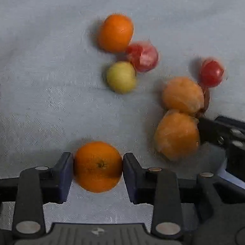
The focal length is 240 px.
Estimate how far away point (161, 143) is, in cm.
18.9
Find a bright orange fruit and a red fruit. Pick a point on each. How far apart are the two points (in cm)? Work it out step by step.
Bright orange fruit: pixel (98, 166), depth ≈ 14.7 cm
Red fruit: pixel (142, 57), depth ≈ 21.2 cm
Gap in the image plane ≈ 9.0 cm
Depth gap = 21.2 - 14.7 = 6.5 cm
Straight-line distance = √(gap in the image plane² + depth gap²) = √(9.0² + 6.5²) = 11.1 cm
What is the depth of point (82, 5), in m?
0.242
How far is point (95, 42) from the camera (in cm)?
23.0
